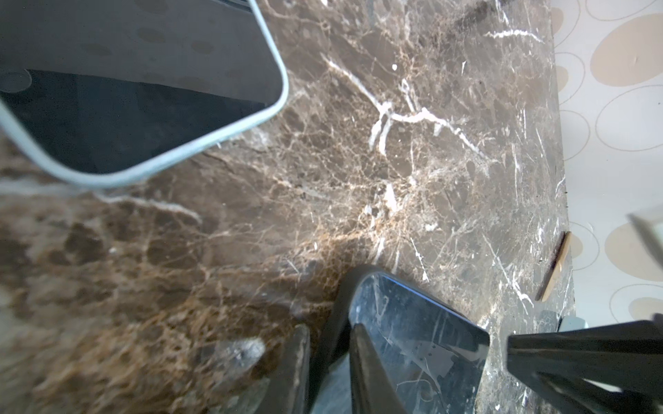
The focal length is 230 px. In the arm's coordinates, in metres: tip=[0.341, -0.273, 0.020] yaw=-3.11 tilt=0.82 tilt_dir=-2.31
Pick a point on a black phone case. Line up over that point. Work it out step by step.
Black phone case: pixel (338, 303)
Going straight down, the gripper lands at: (321, 337)
Offset right in the image ≈ 0.008 m
Offset up in the image ≈ 0.012 m
Image right, in the arm's axes = (cos(yaw), sin(yaw)) = (cos(-3.11), sin(-3.11)) = (-1.000, -0.032)
Image up, in the arm's axes = (-sin(yaw), cos(yaw)) = (0.032, -1.000)
Move = offset right × image right + offset up × image up = 0.008 × (-1.000, -0.032) + 0.012 × (0.032, -1.000) = (-0.008, -0.012) m
Goal = tip + move = (0.341, -0.273) + (-0.008, -0.012) = (0.333, -0.285) m
Distance to move = √((-0.008)² + (-0.012)²) = 0.014 m
Lined up already (within 0.02 m)? 0.014 < 0.02, so yes
